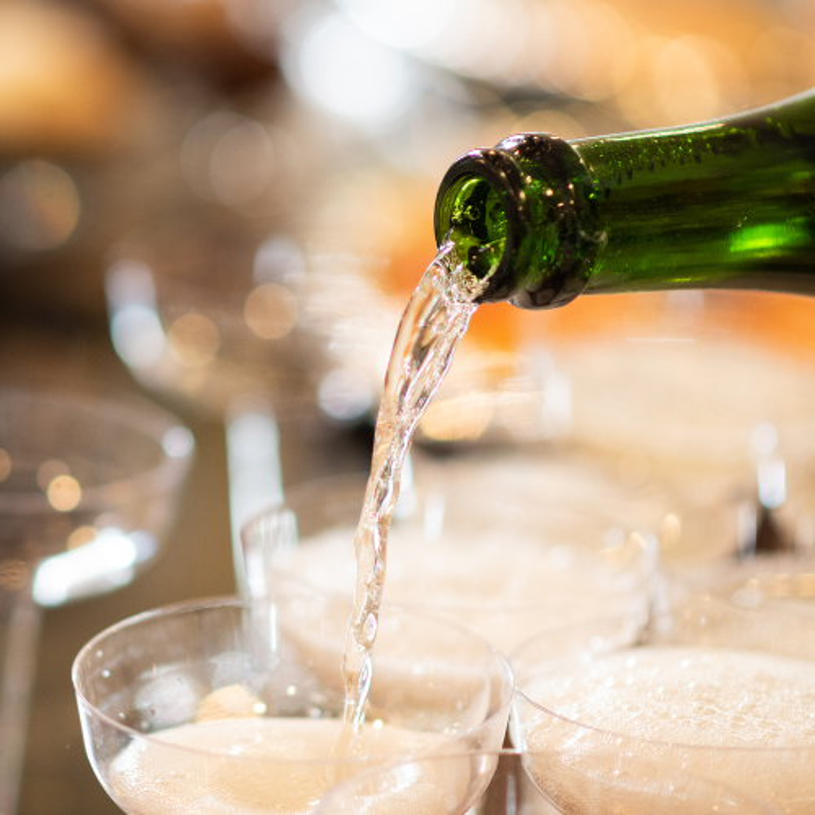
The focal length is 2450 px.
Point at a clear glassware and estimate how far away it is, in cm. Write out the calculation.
Position in the image: (460, 556)
Edges: (242, 543), (656, 571)
Span in pixels = √((656 − 242)² + (571 − 543)²) = 415 px
Actual span ≈ 9.6 cm
Depth = focal length × actual span / span in pixels = 2450 × 9.6 / 415 = 56.7 cm
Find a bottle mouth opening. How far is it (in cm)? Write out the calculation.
Position in the image: (478, 224)
Edges: (466, 157), (491, 300)
Span in pixels = √((491 − 466)² + (300 − 157)²) = 145 px
Actual span ≈ 3.0 cm
Depth = focal length × actual span / span in pixels = 2450 × 3.0 / 145 = 50.7 cm
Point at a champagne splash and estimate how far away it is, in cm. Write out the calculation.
Position in the image: (393, 436)
Edges: (343, 745), (449, 245)
Span in pixels = √((449 − 343)² + (745 − 245)²) = 511 px
Actual span ≈ 10.5 cm
Depth = focal length × actual span / span in pixels = 2450 × 10.5 / 511 = 50.3 cm
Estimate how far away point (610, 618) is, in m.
0.51
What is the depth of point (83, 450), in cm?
65.1
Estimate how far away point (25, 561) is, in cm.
59.4
